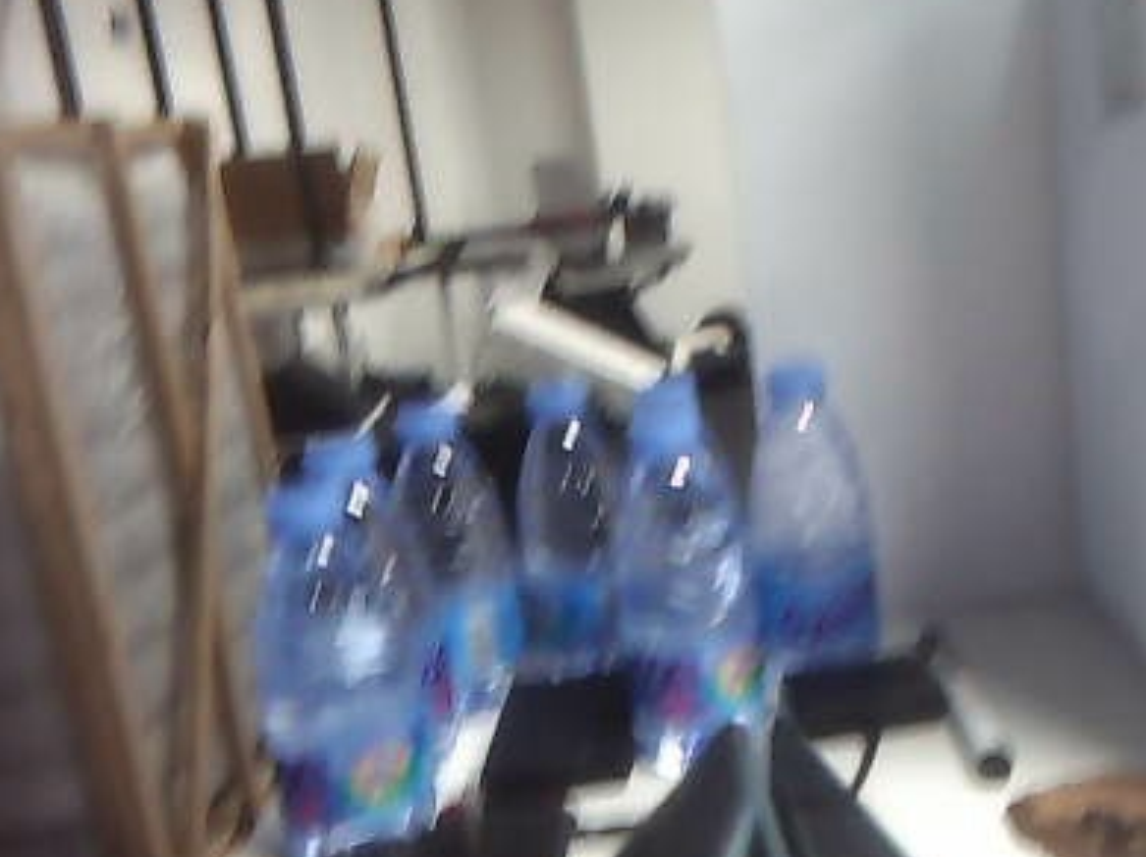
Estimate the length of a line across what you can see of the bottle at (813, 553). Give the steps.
Real size ~ 16.5 cm
Opposite edges: (796, 360), (824, 668)
Size in the image = sqrt((824 - 796)**2 + (668 - 360)**2) = 309 px
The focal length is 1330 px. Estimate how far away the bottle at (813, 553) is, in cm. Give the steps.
Depth = focal length * real size / size in the image = 1330 * 16.5 / 309 = 71.0 cm
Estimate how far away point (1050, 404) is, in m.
0.775
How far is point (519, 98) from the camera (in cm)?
570.5
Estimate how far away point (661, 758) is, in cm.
65.2
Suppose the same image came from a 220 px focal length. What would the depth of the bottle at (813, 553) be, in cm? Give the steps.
Depth = focal length * real size / size in the image = 220 * 16.5 / 309 = 11.7 cm
